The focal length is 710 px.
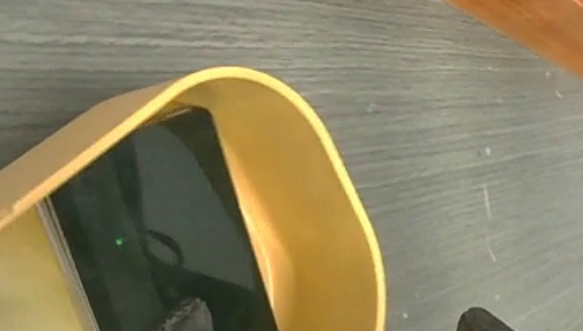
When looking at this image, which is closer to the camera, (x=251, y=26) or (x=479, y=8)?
(x=251, y=26)

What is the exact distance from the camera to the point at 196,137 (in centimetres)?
19.5

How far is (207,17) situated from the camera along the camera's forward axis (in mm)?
223

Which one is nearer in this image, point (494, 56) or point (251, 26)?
point (251, 26)

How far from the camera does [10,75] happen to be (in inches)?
6.98

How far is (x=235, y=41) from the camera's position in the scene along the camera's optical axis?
23.0cm

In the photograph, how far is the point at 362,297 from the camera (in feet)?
0.677

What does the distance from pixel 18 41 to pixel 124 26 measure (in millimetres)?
31

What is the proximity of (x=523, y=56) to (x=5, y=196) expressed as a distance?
305 millimetres

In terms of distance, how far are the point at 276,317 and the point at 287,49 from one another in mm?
91

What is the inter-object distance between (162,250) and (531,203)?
251 mm

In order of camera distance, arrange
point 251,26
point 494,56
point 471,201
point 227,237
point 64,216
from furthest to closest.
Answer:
point 494,56
point 471,201
point 251,26
point 227,237
point 64,216

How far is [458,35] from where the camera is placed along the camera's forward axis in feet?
1.083

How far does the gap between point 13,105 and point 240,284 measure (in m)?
0.075

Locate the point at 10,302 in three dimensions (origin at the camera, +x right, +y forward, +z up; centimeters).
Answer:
(-6.2, 15.9, -3.1)

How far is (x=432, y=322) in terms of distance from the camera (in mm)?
298

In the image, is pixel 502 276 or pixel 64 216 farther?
pixel 502 276

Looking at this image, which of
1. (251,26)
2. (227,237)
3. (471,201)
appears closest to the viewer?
(227,237)

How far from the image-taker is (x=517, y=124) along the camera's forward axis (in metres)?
0.367

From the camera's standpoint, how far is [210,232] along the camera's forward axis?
196mm

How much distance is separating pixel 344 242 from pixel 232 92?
0.056 m

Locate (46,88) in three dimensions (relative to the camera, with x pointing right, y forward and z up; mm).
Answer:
(-61, 184, 19)

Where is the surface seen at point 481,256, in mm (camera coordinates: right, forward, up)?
(92, 332, -44)
